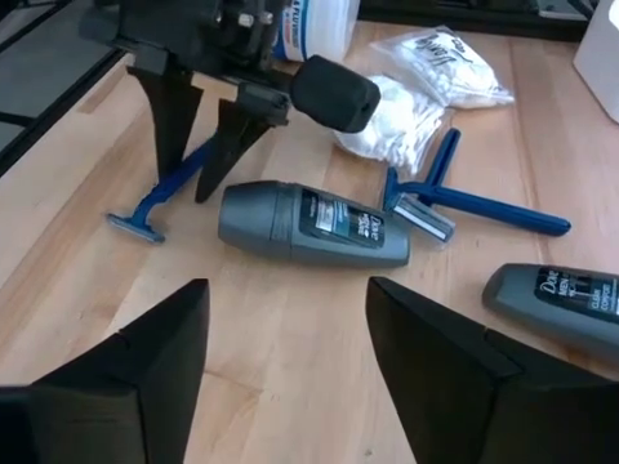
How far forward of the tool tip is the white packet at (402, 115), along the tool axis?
Around 22.7 centimetres forward.
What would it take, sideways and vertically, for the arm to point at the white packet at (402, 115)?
Roughly 9.9 centimetres to the right and 2.5 centimetres up.
